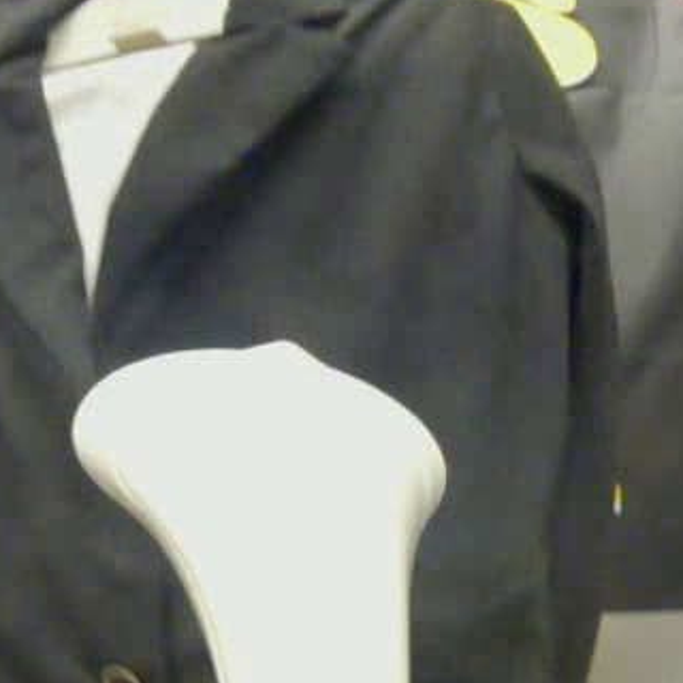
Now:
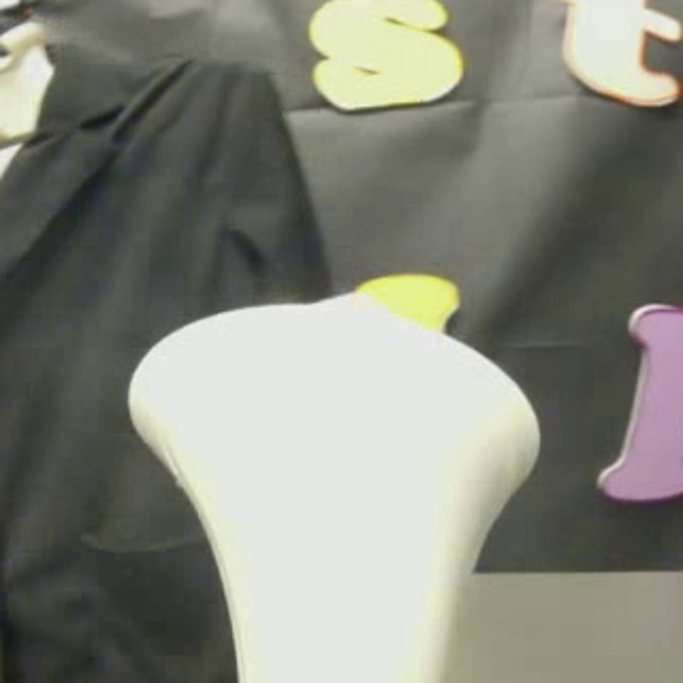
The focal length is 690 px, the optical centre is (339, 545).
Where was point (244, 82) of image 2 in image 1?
[490, 11]
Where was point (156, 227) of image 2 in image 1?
[422, 150]
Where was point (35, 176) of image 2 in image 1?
[234, 73]
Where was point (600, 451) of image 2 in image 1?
out of view
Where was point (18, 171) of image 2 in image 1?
[204, 69]
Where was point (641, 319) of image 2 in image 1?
out of view
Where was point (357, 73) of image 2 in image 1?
hidden
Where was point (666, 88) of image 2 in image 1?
out of view
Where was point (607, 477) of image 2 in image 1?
out of view
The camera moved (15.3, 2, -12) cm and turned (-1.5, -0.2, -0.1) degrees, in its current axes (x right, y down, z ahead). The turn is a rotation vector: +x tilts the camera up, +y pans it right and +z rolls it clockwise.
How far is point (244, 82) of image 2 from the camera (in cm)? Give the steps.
In image 1: (490, 11)
Lens distortion: too large to triangulate
Depth by eye: about 37.2 cm
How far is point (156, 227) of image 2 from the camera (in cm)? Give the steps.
In image 1: (422, 150)
Lens distortion: too large to triangulate
Depth by eye: about 37.6 cm
